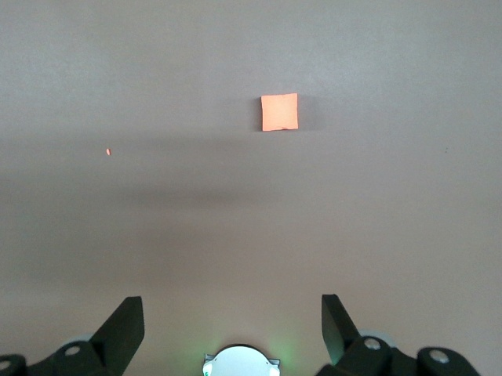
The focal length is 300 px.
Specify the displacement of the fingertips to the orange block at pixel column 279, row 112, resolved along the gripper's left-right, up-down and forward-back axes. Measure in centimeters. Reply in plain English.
That's 6.1 cm to the right, 15.0 cm up and 38.4 cm forward.
